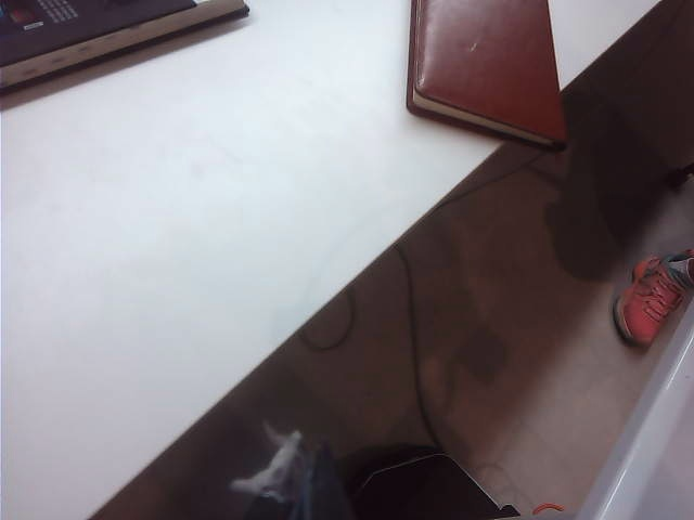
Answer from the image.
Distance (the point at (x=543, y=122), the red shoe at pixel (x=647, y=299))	108 centimeters
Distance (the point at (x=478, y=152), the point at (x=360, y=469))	79 centimeters
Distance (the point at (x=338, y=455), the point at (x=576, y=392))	62 centimeters
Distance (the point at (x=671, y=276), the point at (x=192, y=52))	134 centimeters
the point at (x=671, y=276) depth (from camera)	130 centimeters
